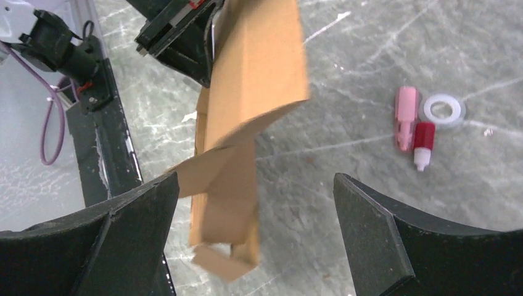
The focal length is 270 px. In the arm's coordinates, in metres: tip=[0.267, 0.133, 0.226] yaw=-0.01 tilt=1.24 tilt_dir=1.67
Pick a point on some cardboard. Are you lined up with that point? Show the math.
Cardboard: pixel (258, 89)
Going straight down, the gripper lands at: (312, 216)
Gap right in the picture: about 0.002 m
Gap up in the picture: about 0.055 m
Picture right, in the arm's axes = (cos(yaw), sin(yaw)) = (cos(-0.01), sin(-0.01)) = (1.000, -0.010)
Picture up, in the arm's axes = (-sin(yaw), cos(yaw)) = (0.010, 1.000)
Move = gap right * picture right + gap up * picture up = 0.002 * (1.000, -0.010) + 0.055 * (0.010, 1.000) = (0.003, 0.055) m
New position = tip + move = (0.267, 0.133) + (0.003, 0.055) = (0.270, 0.188) m
Length of the move = sqrt(0.003^2 + 0.055^2) = 0.055 m
Lined up (within 0.02 m)? 0.055 >= 0.02, so no
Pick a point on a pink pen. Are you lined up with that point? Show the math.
Pink pen: pixel (407, 95)
Going straight down, the gripper lands at: (312, 216)
Gap right in the picture: about 0.134 m
Gap up in the picture: about 0.146 m
Picture right, in the arm's axes = (cos(yaw), sin(yaw)) = (cos(-0.01), sin(-0.01)) = (1.000, -0.010)
Picture up, in the arm's axes = (-sin(yaw), cos(yaw)) = (0.010, 1.000)
Move = gap right * picture right + gap up * picture up = 0.134 * (1.000, -0.010) + 0.146 * (0.010, 1.000) = (0.135, 0.145) m
New position = tip + move = (0.267, 0.133) + (0.135, 0.145) = (0.402, 0.278) m
Length of the move = sqrt(0.135^2 + 0.145^2) = 0.198 m
Lined up (within 0.02 m)? 0.198 >= 0.02, so no
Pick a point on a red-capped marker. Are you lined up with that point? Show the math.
Red-capped marker: pixel (425, 127)
Going straight down, the gripper lands at: (312, 216)
Gap right in the picture: about 0.145 m
Gap up in the picture: about 0.098 m
Picture right, in the arm's axes = (cos(yaw), sin(yaw)) = (cos(-0.01), sin(-0.01)) = (1.000, -0.010)
Picture up, in the arm's axes = (-sin(yaw), cos(yaw)) = (0.010, 1.000)
Move = gap right * picture right + gap up * picture up = 0.145 * (1.000, -0.010) + 0.098 * (0.010, 1.000) = (0.146, 0.097) m
New position = tip + move = (0.267, 0.133) + (0.146, 0.097) = (0.413, 0.230) m
Length of the move = sqrt(0.146^2 + 0.097^2) = 0.175 m
Lined up (within 0.02 m)? 0.175 >= 0.02, so no
